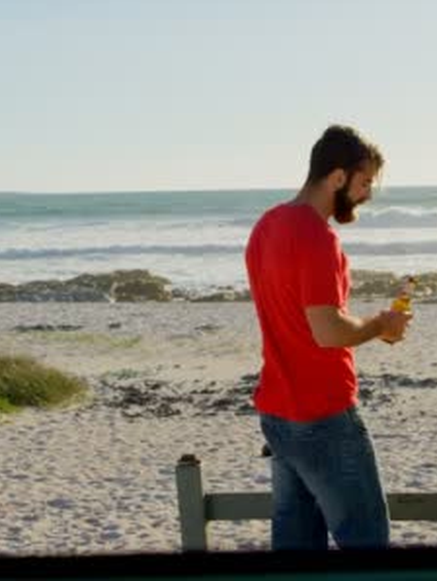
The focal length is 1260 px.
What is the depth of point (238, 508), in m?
3.744
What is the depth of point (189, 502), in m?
3.705
